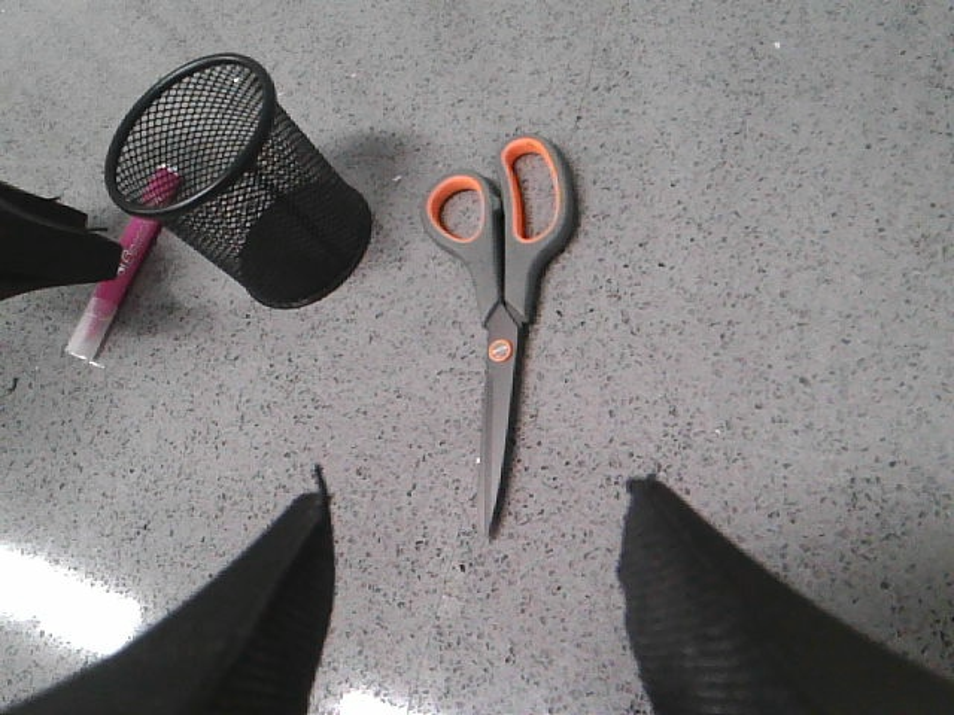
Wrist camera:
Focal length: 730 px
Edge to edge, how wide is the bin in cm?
7.5 cm.
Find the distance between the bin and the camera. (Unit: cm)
31.2 cm.
